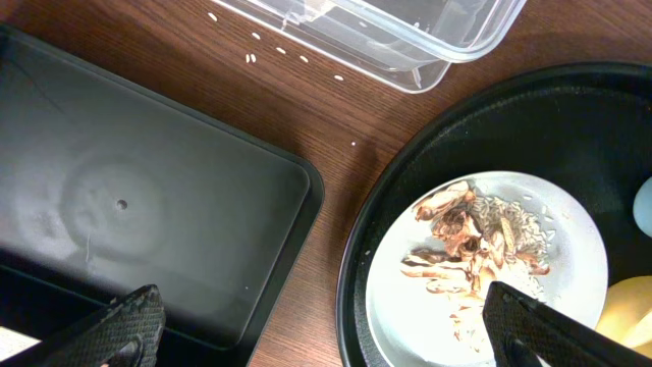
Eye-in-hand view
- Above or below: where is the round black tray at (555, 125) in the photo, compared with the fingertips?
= above
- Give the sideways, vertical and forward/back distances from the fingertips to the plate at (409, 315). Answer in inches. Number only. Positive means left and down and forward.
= (-2.6, 5.5, 4.8)
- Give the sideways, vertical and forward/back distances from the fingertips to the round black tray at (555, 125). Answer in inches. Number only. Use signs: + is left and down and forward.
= (-6.9, -0.1, 6.8)
